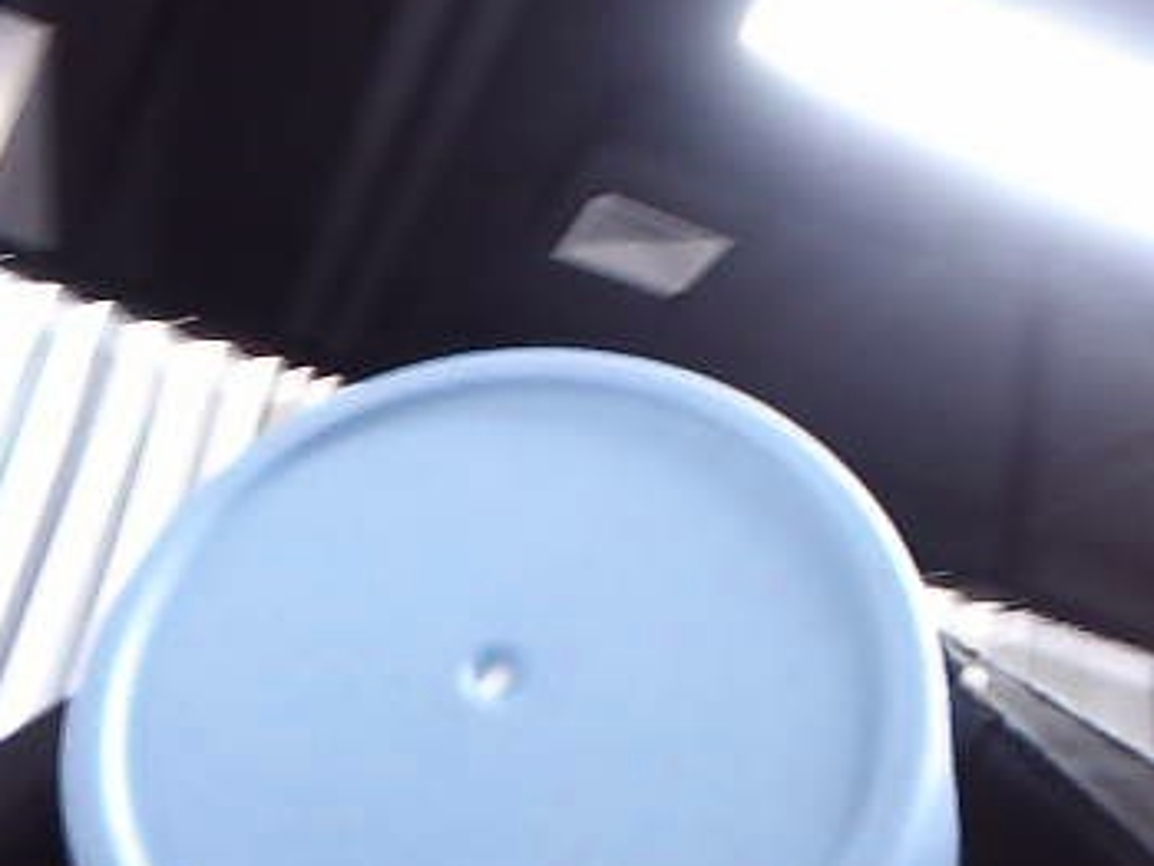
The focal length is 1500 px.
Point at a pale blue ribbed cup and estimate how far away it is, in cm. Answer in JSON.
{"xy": [510, 798], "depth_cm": 9.3}
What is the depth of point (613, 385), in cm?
11.2
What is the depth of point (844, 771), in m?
0.093
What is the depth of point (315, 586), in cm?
10.3
